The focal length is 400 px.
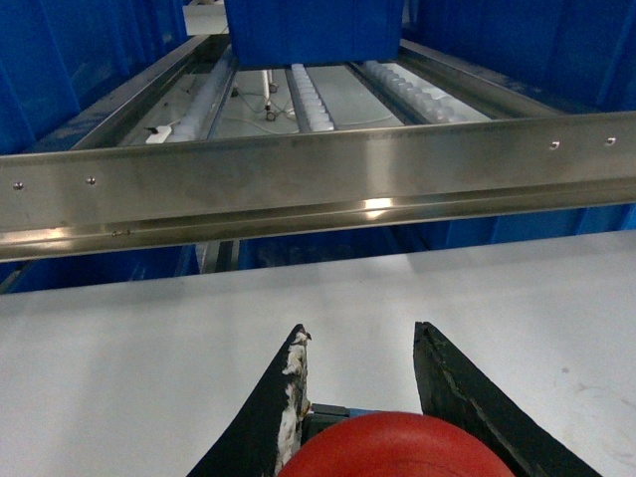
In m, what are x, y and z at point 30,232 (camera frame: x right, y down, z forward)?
(-0.257, -0.005, 0.364)

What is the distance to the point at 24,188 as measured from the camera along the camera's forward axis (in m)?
0.337

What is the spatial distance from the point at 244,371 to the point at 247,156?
19.5 cm

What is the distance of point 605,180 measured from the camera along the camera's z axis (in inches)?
15.78

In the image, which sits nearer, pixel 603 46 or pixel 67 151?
pixel 67 151

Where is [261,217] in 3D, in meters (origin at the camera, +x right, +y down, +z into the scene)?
(-0.054, -0.020, 0.386)

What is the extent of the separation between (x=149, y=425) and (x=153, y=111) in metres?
0.460

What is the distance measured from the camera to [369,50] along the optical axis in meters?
0.797

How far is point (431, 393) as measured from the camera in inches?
3.41

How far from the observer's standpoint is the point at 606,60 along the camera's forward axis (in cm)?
39.6

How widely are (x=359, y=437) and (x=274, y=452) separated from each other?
0.014 m

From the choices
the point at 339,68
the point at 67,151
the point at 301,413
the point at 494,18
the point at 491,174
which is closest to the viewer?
the point at 301,413

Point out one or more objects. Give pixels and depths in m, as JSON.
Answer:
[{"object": "red button", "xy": [393, 448], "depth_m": 0.060}]

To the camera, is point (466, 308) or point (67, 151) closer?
point (67, 151)

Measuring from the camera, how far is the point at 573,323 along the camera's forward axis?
40.3 centimetres

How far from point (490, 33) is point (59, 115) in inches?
23.38

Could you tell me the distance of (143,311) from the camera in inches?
16.81

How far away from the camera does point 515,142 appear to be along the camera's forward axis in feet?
1.197
